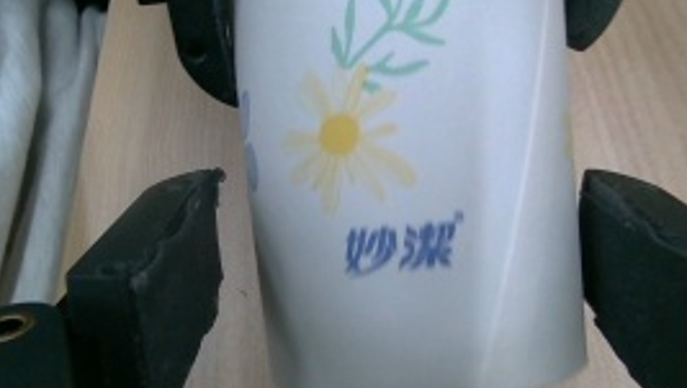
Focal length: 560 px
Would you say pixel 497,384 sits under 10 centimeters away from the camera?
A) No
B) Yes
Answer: B)
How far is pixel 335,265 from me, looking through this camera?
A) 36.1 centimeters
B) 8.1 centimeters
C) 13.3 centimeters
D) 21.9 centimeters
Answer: B)
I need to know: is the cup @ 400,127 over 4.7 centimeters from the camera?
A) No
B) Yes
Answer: B)
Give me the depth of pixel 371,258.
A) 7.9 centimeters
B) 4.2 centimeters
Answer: A)
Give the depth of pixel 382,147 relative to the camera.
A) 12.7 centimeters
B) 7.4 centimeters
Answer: B)
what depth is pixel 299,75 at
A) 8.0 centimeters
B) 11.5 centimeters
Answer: A)
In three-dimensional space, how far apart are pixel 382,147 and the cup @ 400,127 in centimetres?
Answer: 0.9 centimeters
